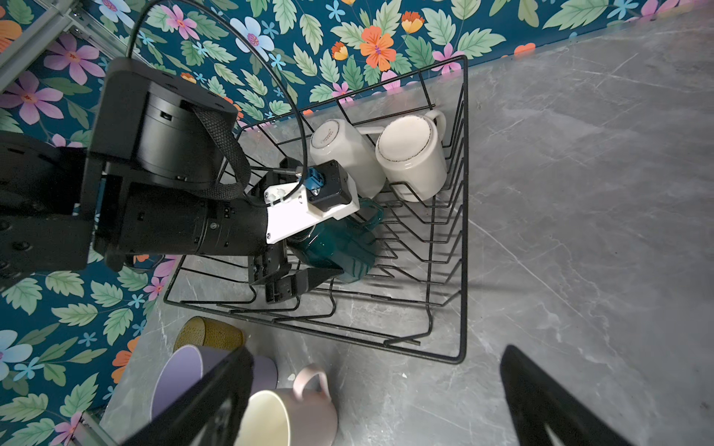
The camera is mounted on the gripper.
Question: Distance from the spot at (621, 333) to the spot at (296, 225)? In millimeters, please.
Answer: approx. 320 mm

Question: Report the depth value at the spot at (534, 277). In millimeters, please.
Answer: approx. 287 mm

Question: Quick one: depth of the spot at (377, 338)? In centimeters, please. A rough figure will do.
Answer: approx. 34 cm

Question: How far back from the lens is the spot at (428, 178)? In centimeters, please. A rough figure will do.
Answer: approx. 32 cm

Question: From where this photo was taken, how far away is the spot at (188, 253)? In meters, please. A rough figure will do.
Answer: approx. 0.19 m

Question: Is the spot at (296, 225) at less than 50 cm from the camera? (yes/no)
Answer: yes

